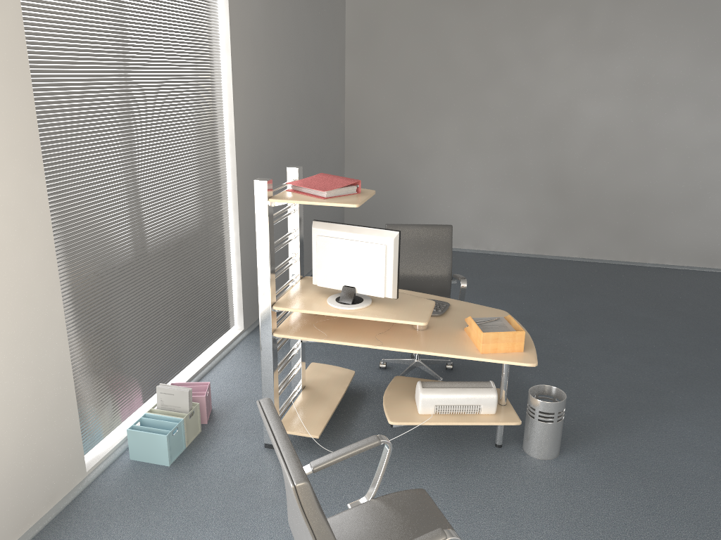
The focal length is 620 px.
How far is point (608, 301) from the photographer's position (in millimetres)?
6059

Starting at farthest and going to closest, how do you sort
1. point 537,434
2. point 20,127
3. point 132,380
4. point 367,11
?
point 367,11 > point 132,380 > point 537,434 > point 20,127

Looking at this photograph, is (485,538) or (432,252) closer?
(485,538)

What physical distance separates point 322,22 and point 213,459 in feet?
15.3

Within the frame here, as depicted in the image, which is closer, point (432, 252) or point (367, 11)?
point (432, 252)

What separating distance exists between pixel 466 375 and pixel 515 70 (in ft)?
13.0

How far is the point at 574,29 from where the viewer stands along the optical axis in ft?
21.9

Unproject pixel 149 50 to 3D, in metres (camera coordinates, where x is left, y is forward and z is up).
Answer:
(1.23, 3.65, 1.28)

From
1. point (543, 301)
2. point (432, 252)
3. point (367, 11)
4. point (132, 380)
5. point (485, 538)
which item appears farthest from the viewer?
point (367, 11)

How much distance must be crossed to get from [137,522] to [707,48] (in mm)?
6758

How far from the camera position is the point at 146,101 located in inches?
144

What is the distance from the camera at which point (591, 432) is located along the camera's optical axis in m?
3.84

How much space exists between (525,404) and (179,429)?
2.21 meters

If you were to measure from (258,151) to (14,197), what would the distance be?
8.66 ft

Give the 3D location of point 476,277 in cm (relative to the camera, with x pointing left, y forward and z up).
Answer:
(-125, 671, -8)

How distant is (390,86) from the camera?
733cm

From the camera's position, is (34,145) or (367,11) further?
(367,11)

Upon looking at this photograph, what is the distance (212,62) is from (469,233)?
411cm

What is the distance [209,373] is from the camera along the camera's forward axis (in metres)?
4.50

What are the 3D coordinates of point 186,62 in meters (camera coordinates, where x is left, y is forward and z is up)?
(1.13, 4.06, 1.35)

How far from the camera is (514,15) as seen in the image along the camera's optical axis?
6787mm

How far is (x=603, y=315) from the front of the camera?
5.70m

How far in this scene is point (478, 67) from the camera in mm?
7033
